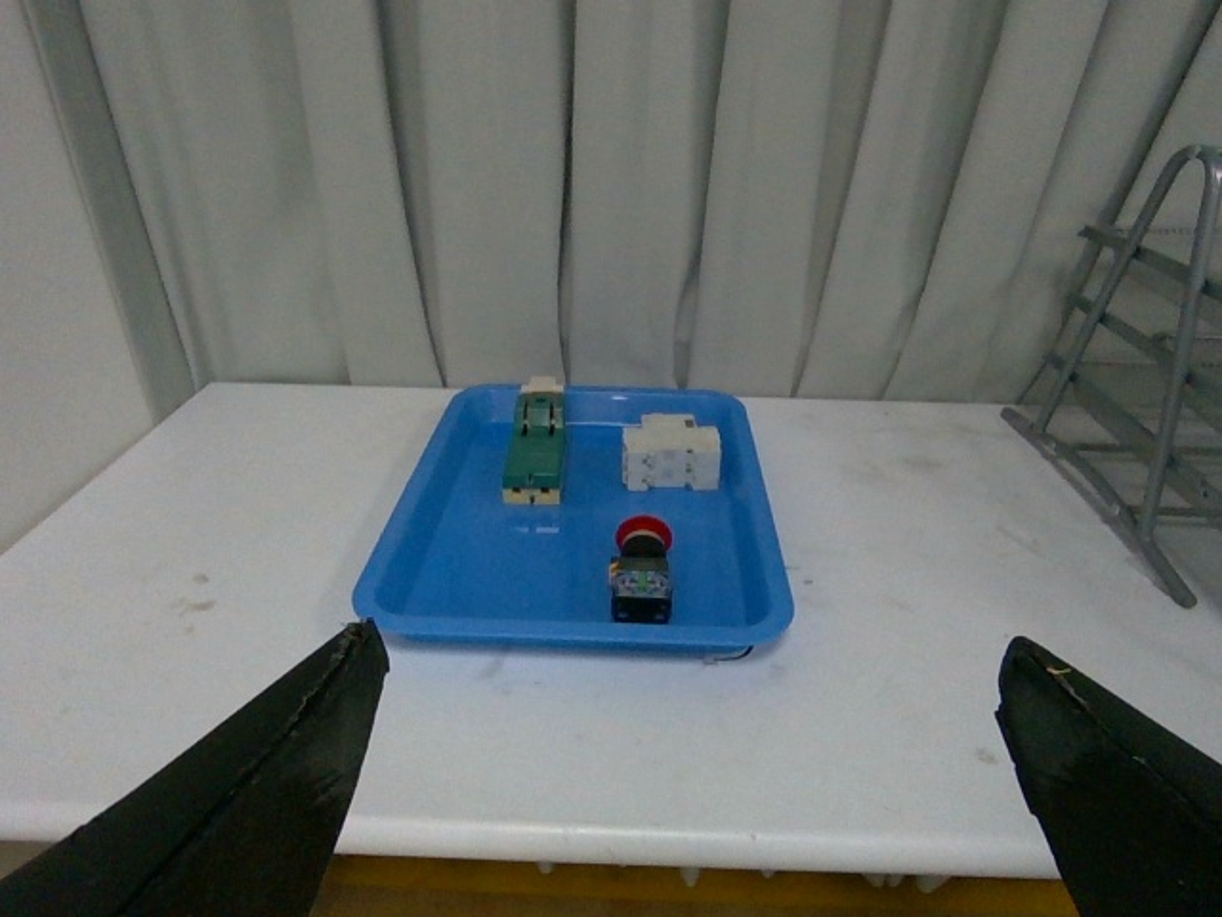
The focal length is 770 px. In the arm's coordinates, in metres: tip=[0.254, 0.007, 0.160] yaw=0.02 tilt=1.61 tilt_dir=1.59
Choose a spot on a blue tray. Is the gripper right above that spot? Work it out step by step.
Blue tray: pixel (461, 575)
Going straight down, the gripper lands: below the picture
Error right in the picture: about -0.105 m
Error up in the picture: about 0.344 m
Picture right, in the arm's axes = (cos(yaw), sin(yaw)) = (cos(0.02), sin(0.02)) = (1.000, 0.020)
Picture up, in the arm's axes = (-sin(yaw), cos(yaw)) = (-0.020, 1.000)
Move = error right * picture right + error up * picture up = -0.105 * (1.000, 0.020) + 0.344 * (-0.020, 1.000) = (-0.112, 0.342) m
New position = tip + move = (0.254, 0.007) + (-0.112, 0.342) = (0.142, 0.349) m
Distance to move = sqrt((-0.112)^2 + 0.342^2) = 0.360 m
Lined up (within 0.02 m)? 0.360 >= 0.02, so no
